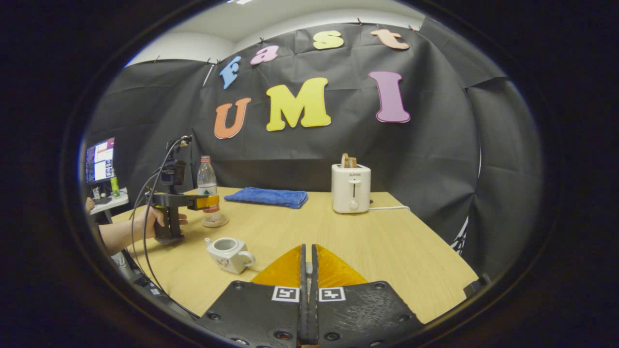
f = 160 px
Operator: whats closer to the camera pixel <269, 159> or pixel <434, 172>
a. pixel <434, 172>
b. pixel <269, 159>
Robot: a
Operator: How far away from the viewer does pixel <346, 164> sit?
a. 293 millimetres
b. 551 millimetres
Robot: b
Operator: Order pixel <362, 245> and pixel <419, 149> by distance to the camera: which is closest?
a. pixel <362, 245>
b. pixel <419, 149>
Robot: a
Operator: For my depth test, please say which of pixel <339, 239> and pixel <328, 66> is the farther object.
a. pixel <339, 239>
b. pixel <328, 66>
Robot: b
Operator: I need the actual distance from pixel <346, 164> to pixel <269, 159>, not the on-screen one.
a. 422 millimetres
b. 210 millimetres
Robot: a
